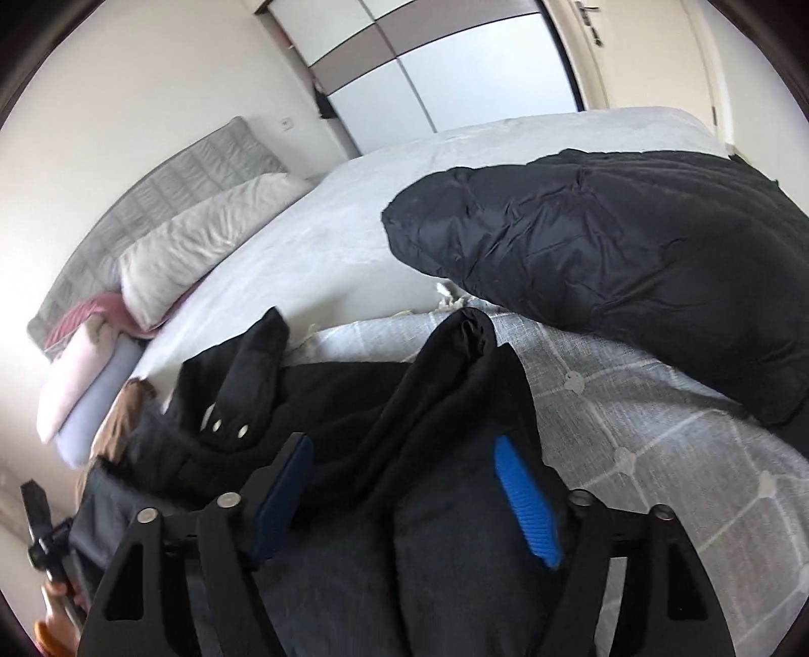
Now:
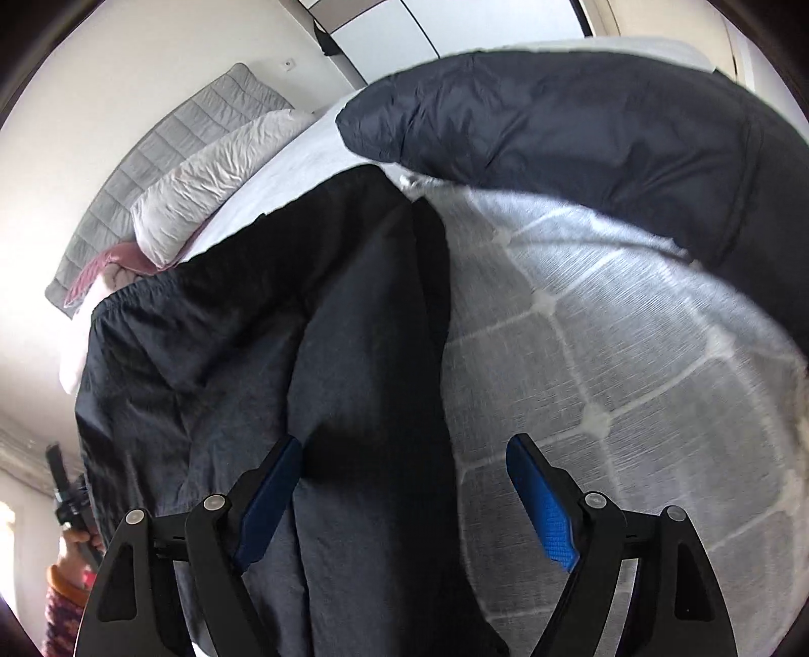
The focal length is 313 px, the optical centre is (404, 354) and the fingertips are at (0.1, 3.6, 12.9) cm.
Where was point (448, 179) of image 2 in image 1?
[518, 312]
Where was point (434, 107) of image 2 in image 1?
[527, 235]
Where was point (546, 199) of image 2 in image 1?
[627, 351]
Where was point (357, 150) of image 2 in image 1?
[409, 260]
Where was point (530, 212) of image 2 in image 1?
[609, 361]
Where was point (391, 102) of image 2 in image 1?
[466, 213]
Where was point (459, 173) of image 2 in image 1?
[537, 310]
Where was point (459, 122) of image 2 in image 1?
[561, 261]
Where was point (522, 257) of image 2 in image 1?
[602, 411]
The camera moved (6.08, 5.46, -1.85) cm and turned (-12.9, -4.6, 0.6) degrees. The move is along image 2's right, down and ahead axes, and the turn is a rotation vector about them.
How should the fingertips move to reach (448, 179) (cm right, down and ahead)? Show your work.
Match in image 1: (518, 312)
Lens distortion: significant, but it mostly cancels in the depth
With the camera's turn undone = (518, 312) rotated by (12.9, 4.6, -0.6) degrees = (555, 232)
Shift in x = 555 - 448 = 107 px
Pixels from centre = 555 - 404 = 151 px
Depth = (focal length × move right - pixels from centre × move ahead) / shift = (313 × 6.08 - 151 × (-1.85)) / 107 = (1903.04 - (-279.35)) / 107 = 2182.39 / 107 = 20.4 cm
Right of the camera ≈ 3.2 cm
Down from the camera ≈ -13.0 cm
From the fingertips = (right, down, depth) - fingertips = (3.2, -13.0, 20.4) - (0.1, 3.6, 12.9) = (3.1, -16.6, 7.5) cm
Would closing now pinch that exact spot? no
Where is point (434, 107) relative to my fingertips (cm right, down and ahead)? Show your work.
Match in image 1: (527, 235)
Lens distortion: significant, but it mostly cancels in the depth
With the camera's turn undone = (527, 235) rotated by (12.9, 4.6, -0.6) degrees = (573, 136)
Shift in x = 573 - 434 = 139 px
Pixels from centre = 573 - 404 = 169 px
Depth = (focal length × move right - pixels from centre × move ahead) / shift = (313 × 6.08 - 169 × (-1.85)) / 139 = (1903.04 - (-312.65)) / 139 = 2215.69 / 139 = 15.9 cm
Right of the camera ≈ 2.0 cm
Down from the camera ≈ -16.4 cm
From the fingertips = (right, down, depth) - fingertips = (2.0, -16.4, 15.9) - (0.1, 3.6, 12.9) = (1.9, -20.0, 3.0) cm
Would closing now pinch that exact spot? no
